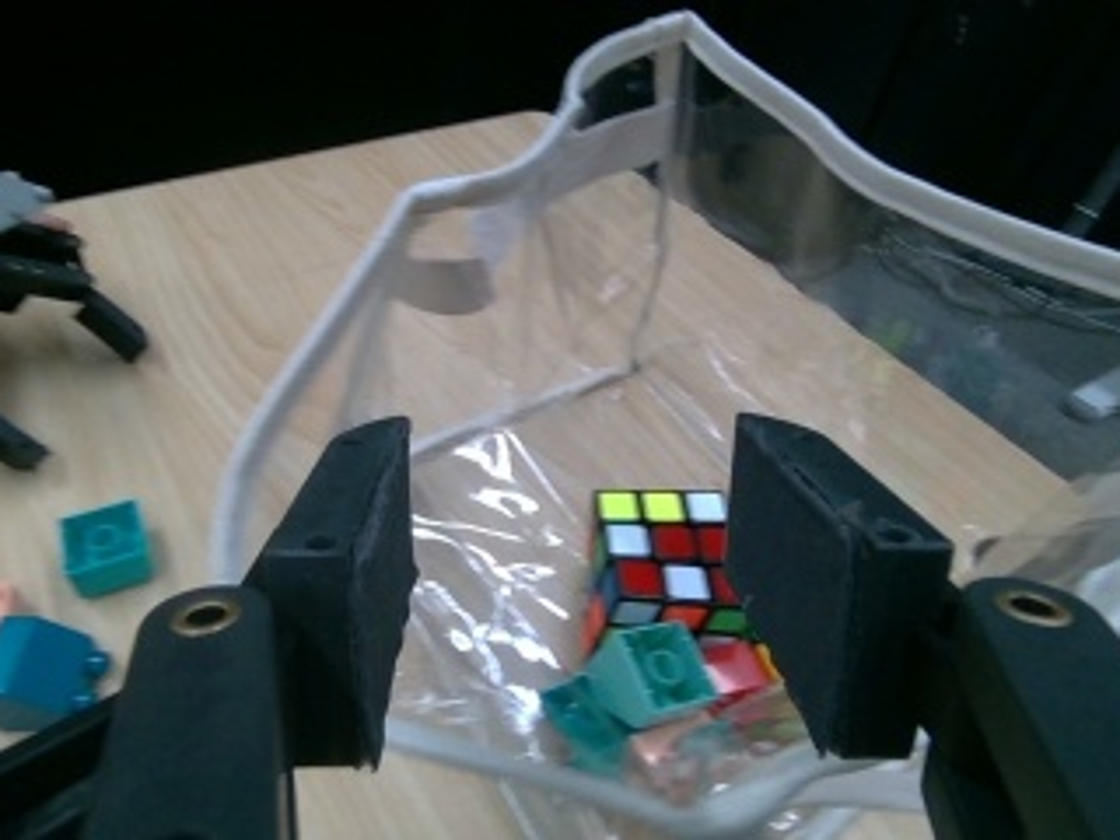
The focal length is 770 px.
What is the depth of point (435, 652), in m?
0.32
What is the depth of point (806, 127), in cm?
24.9
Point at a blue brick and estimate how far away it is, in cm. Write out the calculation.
Pixel: (106, 544)
Edge pixels: (94, 512), (115, 590)
Size in the image = sqrt((115 - 94)^2 + (590 - 512)^2) = 81 px
Physical size: about 3.6 cm
Depth = focal length * physical size / size in the image = 770 * 3.6 / 81 = 34.2 cm
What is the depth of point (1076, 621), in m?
0.06
